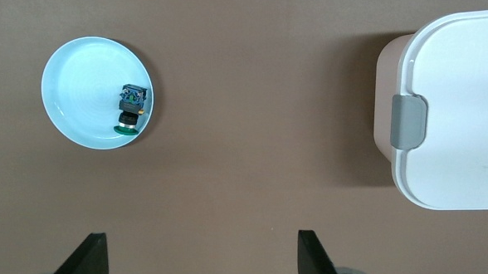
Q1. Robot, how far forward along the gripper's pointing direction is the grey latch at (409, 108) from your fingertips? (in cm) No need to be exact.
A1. That'd be 20 cm.

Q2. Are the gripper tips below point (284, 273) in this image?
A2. No.

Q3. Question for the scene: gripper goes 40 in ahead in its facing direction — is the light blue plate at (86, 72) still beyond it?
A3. No

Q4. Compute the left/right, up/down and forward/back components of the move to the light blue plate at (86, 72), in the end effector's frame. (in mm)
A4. You'd move 218 mm to the left, 101 mm up and 373 mm forward.

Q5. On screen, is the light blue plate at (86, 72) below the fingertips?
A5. No.

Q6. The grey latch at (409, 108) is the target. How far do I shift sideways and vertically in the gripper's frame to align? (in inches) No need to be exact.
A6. To center the grey latch at (409, 108) on the tool axis, the gripper moves 9 in to the right and 2 in up.

